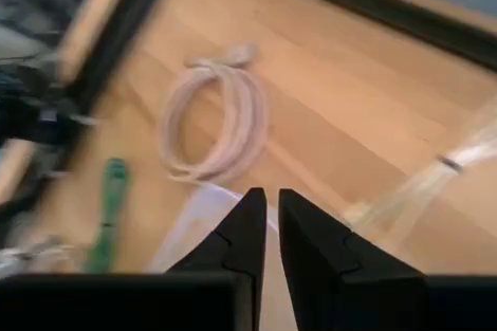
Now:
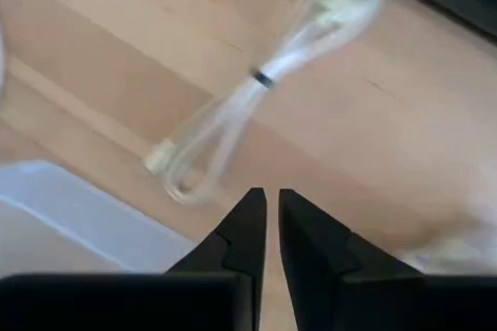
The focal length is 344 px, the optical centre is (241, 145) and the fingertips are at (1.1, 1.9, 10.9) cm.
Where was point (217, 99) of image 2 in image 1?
[409, 177]
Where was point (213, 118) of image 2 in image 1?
[405, 190]
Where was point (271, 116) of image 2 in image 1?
[456, 195]
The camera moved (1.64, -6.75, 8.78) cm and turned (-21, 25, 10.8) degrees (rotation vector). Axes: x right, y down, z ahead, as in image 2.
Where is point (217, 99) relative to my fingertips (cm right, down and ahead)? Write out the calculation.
In image 1: (409, 177)
Lens distortion: small
Without the rotation = (409, 177) rotated by (21, -25, -10.8) degrees = (241, 34)
Disparity in y = 34 - 99 = -65 px
Pixels from centre = 34 - 145 = -111 px
Depth = (focal length * move down - pixels from centre * move ahead) / disparity = (344 * (-6.75) - (-111) * 8.78) / (-65) = (-2322 - (-974.58)) / (-65) = -1347.42 / (-65) = 20.7 cm
Right of the camera = (x - centre x) * depth / focal length = (217 - 241) * 20.7 / 344 = -1.4 cm
Down from the camera = (y - centre y) * depth / focal length = (99 - 145) * 20.7 / 344 = -2.8 cm
Offset = (right, down, depth) - fingertips = (-1.4, -2.8, 20.7) - (1.1, 1.9, 10.9) = (-2.5, -4.7, 9.8) cm
Between the fingers? no
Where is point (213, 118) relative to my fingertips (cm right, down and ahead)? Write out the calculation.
In image 1: (405, 190)
Lens distortion: small
Without the rotation = (405, 190) rotated by (21, -25, -10.8) degrees = (239, 47)
Disparity in y = 47 - 118 = -71 px
Pixels from centre = 47 - 145 = -98 px
Depth = (focal length * move down - pixels from centre * move ahead) / disparity = (344 * (-6.75) - (-98) * 8.78) / (-71) = (-2322 - (-860.44)) / (-71) = -1461.56 / (-71) = 20.6 cm
Right of the camera = (x - centre x) * depth / focal length = (213 - 241) * 20.6 / 344 = -1.7 cm
Down from the camera = (y - centre y) * depth / focal length = (118 - 145) * 20.6 / 344 = -1.6 cm
Offset = (right, down, depth) - fingertips = (-1.7, -1.6, 20.6) - (1.1, 1.9, 10.9) = (-2.8, -3.5, 9.7) cm
Between the fingers? no
